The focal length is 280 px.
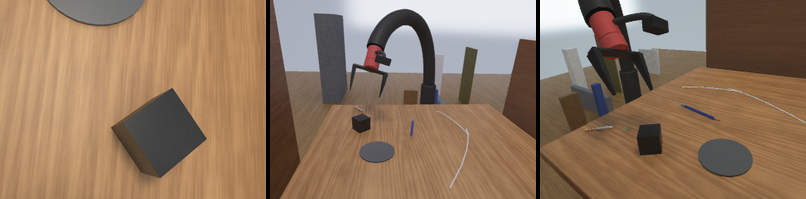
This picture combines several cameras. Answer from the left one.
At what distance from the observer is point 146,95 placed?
24.2cm

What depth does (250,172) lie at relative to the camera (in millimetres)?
256

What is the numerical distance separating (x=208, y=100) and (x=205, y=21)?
8.1 centimetres

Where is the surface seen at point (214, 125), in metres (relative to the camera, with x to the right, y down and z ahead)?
(0.075, 0.024, 0.255)

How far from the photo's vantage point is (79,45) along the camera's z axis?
0.234 metres

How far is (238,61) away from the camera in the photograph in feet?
0.899

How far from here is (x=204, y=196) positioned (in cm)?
24.0

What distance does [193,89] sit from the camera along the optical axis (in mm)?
255

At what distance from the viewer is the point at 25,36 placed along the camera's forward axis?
0.224m

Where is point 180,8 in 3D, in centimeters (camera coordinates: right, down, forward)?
(4.7, -8.9, 26.7)

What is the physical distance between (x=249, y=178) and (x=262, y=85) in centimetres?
9.3

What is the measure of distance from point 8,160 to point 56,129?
0.040 meters

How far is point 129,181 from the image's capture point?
226 mm

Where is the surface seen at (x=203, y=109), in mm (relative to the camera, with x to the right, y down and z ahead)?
(65, 10, 254)

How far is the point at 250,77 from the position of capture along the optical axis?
274mm

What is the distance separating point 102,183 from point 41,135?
6.0 cm
